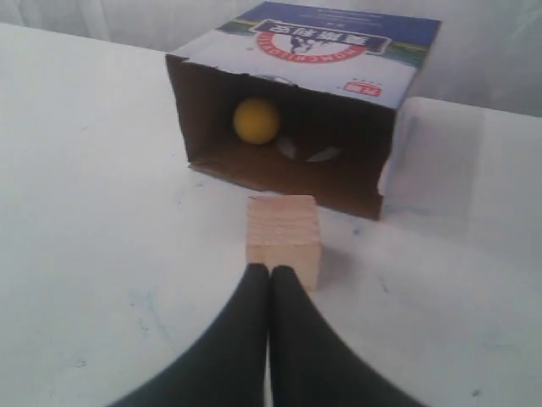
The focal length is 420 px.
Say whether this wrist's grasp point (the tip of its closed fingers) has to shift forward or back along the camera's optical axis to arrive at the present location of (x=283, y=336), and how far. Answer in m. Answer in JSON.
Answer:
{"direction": "back", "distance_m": 0.037}

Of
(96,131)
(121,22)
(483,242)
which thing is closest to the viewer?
(483,242)

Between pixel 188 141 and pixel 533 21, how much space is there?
0.501m

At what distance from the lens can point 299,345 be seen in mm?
77

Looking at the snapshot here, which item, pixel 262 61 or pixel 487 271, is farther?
pixel 262 61

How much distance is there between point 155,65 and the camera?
2.445 feet

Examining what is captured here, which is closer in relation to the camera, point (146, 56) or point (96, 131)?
point (96, 131)

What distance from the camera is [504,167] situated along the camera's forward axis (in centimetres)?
49.7

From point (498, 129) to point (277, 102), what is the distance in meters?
0.299

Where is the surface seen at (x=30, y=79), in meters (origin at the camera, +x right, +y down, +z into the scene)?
(-0.411, -0.183, 0.722)

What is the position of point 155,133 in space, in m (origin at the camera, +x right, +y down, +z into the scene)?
(-0.157, -0.072, 0.573)

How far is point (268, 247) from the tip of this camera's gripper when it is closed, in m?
0.211

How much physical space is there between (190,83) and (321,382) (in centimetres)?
42.9

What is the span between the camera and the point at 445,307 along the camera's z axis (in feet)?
1.159

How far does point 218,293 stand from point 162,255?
7.4cm

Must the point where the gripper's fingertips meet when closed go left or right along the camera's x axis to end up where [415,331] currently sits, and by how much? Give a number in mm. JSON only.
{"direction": "right", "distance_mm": 117}

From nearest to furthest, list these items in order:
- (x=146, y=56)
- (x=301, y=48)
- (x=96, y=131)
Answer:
(x=301, y=48) → (x=96, y=131) → (x=146, y=56)

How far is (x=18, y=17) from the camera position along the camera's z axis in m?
1.029

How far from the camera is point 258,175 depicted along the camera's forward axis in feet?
1.603

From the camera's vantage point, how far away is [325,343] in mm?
78

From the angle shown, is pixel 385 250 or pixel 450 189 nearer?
pixel 385 250

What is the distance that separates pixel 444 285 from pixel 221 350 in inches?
13.46

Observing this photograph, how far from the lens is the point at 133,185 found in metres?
0.489

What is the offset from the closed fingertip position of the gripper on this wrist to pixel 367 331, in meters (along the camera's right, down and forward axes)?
(0.079, 0.085, 0.217)

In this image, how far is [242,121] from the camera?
0.521 metres

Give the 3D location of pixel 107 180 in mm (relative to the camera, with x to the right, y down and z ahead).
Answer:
(-192, -7, 498)

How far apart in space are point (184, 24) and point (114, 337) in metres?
0.672
